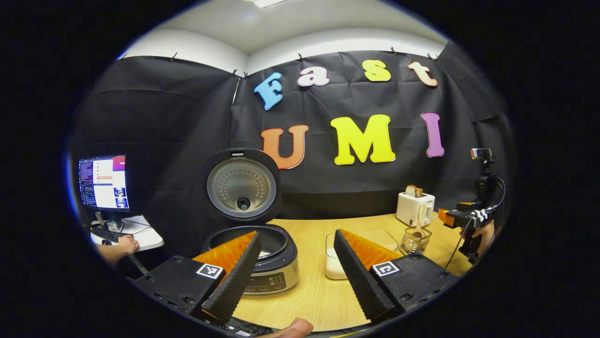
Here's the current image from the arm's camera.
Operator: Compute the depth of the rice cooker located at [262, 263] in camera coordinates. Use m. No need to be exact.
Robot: 0.21 m
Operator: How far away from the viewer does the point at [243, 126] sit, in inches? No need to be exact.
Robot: 38 in
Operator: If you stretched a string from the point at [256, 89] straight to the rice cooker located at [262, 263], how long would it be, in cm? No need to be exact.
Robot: 120 cm
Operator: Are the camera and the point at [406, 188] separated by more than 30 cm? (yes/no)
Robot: yes
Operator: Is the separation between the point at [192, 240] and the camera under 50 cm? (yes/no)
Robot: no
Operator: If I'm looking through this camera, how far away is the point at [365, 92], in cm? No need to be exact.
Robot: 70 cm
